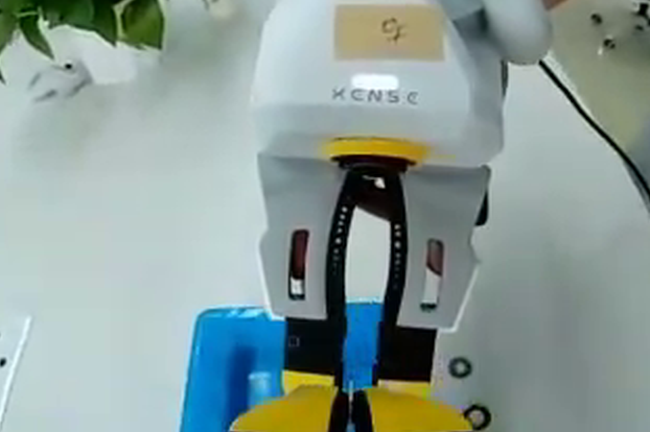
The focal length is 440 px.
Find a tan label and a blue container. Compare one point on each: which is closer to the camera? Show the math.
Tan label: pixel (368, 30), depth ≈ 9.7 cm
Blue container: pixel (235, 374), depth ≈ 27.5 cm
Compare the depths: 9.7 < 27.5
Closer: tan label
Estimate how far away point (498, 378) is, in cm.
25.9
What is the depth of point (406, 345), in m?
0.155
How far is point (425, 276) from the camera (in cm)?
15.6
